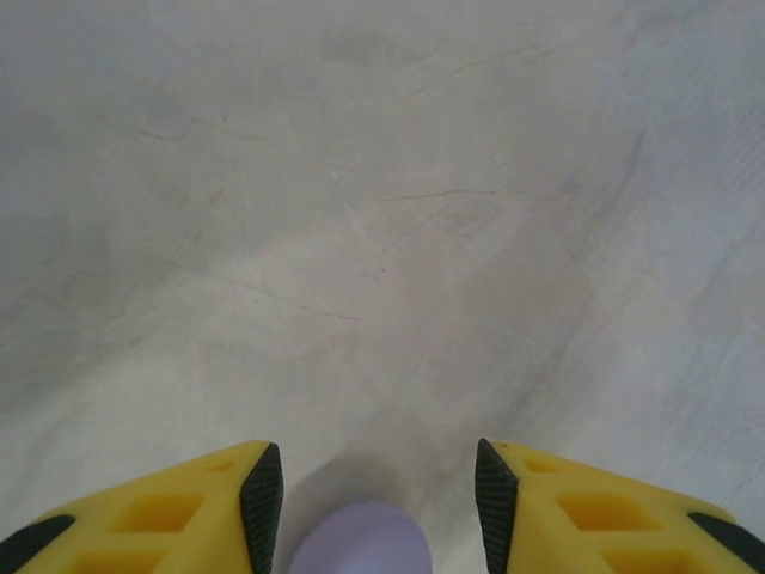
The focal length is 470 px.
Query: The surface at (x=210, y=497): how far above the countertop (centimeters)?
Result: 6
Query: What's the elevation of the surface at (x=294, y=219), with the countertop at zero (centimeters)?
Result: 0
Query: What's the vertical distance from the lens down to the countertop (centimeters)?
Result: 13
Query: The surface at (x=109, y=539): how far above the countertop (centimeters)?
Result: 6
